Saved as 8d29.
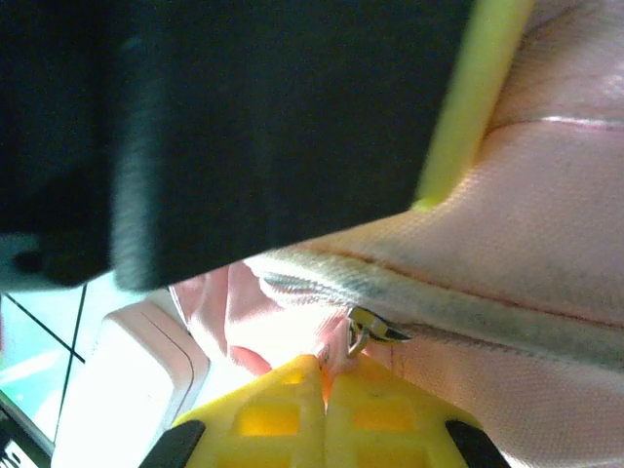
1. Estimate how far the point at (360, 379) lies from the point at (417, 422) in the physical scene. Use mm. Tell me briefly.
Somewhere around 17 mm.
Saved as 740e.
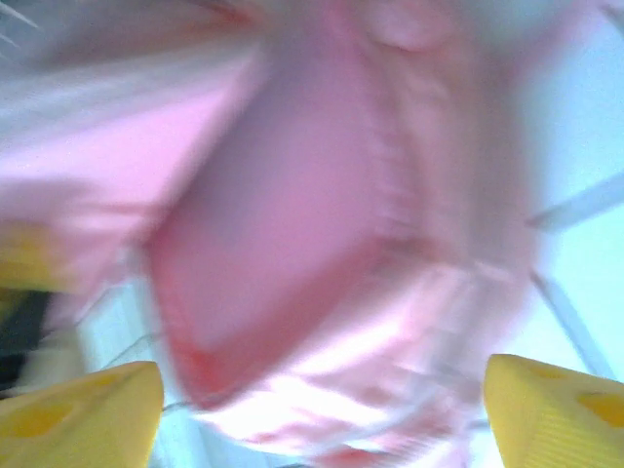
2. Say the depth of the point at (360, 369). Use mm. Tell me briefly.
213 mm from the camera.
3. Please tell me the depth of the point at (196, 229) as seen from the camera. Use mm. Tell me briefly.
337 mm.
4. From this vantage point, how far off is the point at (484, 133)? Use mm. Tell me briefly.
Approximately 233 mm.
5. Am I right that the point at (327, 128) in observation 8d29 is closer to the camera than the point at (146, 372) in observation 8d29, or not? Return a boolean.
true
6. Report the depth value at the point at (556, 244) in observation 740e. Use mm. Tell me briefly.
Somewhere near 222 mm.
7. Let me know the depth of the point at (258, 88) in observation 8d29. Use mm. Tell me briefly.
37 mm or so.
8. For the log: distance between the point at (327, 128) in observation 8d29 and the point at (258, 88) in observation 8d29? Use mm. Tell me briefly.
The distance is about 9 mm.
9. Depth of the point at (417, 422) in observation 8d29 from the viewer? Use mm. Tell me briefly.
Its depth is about 62 mm.
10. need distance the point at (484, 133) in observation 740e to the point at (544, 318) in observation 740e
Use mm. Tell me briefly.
Best guess: 116 mm.
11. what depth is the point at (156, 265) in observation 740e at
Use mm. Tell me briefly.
Roughly 373 mm from the viewpoint.
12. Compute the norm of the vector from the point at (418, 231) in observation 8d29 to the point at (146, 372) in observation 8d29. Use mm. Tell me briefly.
212 mm
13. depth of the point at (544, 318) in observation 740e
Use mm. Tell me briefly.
Roughly 227 mm from the viewpoint.
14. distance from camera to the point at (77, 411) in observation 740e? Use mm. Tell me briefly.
Approximately 68 mm.
